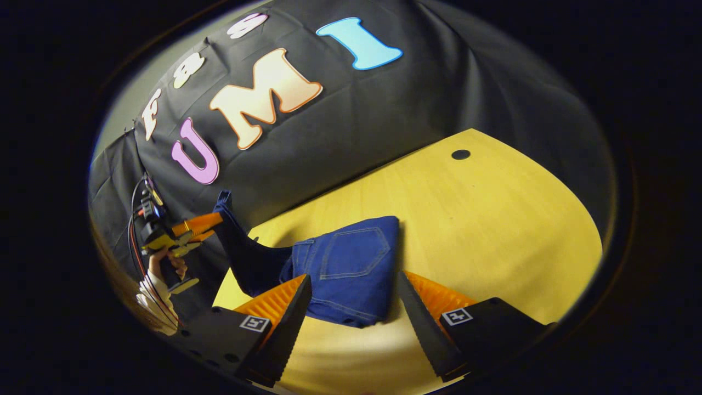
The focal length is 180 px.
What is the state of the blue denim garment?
Mostly folded
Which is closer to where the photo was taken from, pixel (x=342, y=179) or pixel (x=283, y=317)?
Pixel (x=283, y=317) is closer.
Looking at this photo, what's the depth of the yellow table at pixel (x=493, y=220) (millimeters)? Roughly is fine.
243 mm from the camera.
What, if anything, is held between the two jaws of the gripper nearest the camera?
Nothing is held between the jaws of the nearest gripper.
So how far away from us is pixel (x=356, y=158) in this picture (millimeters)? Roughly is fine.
The depth is 607 mm.
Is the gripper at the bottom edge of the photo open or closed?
Open
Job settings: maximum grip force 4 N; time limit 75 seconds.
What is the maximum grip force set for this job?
4 N
